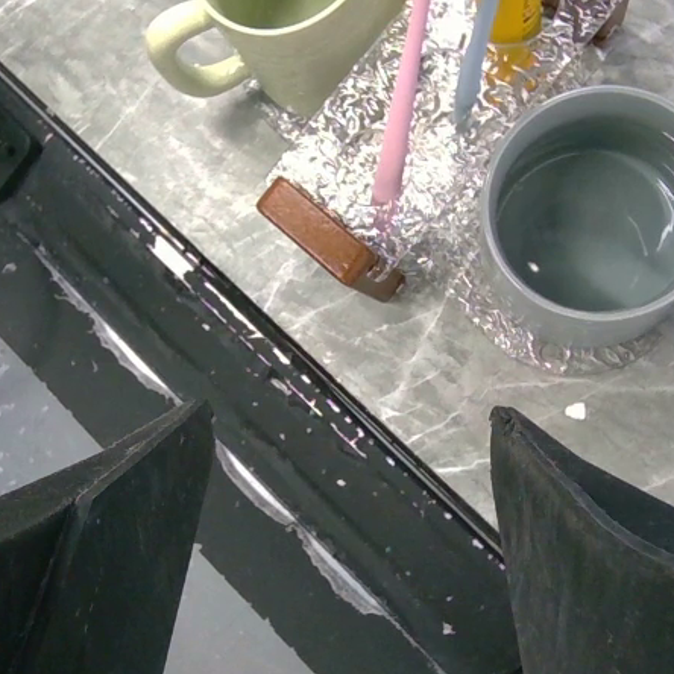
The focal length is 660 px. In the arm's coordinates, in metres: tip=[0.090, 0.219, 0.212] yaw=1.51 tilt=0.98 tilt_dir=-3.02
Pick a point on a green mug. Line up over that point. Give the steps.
Green mug: at (304, 44)
Where the gripper would land: (468, 400)
Error right in the picture ≈ -0.059 m
Error up in the picture ≈ 0.159 m
Picture right, in the arm's axes = (cos(yaw), sin(yaw)) = (cos(1.51), sin(1.51)) = (0.061, 0.998)
Picture up, in the arm's axes = (-sin(yaw), cos(yaw)) = (-0.998, 0.061)
Move = error right × picture right + error up × picture up = -0.059 × (0.061, 0.998) + 0.159 × (-0.998, 0.061) = (-0.162, -0.049) m
Target = tip + move = (0.090, 0.219) + (-0.162, -0.049) = (-0.072, 0.170) m
Length of the move = √((-0.162)² + (-0.049)²) = 0.169 m
Lined up before the move (within 0.02 m)? 0.169 ≥ 0.02, so no
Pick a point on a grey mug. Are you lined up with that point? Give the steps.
Grey mug: at (603, 181)
Where the gripper would land: (468, 400)
Error right in the picture ≈ 0.069 m
Error up in the picture ≈ 0.105 m
Picture right, in the arm's axes = (cos(yaw), sin(yaw)) = (cos(1.51), sin(1.51)) = (0.061, 0.998)
Picture up, in the arm's axes = (-sin(yaw), cos(yaw)) = (-0.998, 0.061)
Move = error right × picture right + error up × picture up = 0.069 × (0.061, 0.998) + 0.105 × (-0.998, 0.061) = (-0.101, 0.075) m
Target = tip + move = (0.090, 0.219) + (-0.101, 0.075) = (-0.011, 0.294) m
Length of the move = √((-0.101)² + 0.075²) = 0.126 m
Lined up (within 0.02 m)? 0.126 ≥ 0.02, so no
